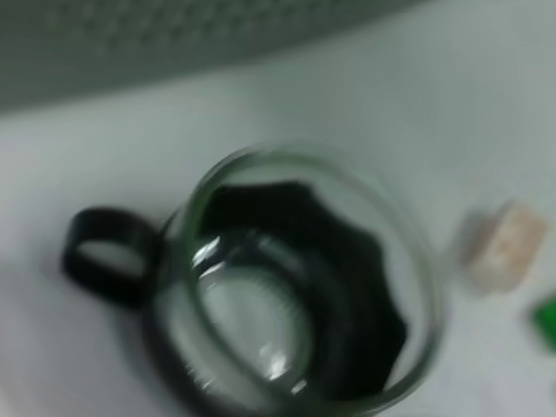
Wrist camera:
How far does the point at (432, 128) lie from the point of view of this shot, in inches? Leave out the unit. 14.2
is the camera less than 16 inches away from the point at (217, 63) yes
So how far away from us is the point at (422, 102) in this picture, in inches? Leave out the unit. 14.3
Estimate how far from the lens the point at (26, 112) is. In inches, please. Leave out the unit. 11.4
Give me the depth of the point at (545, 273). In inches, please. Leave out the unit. 13.8
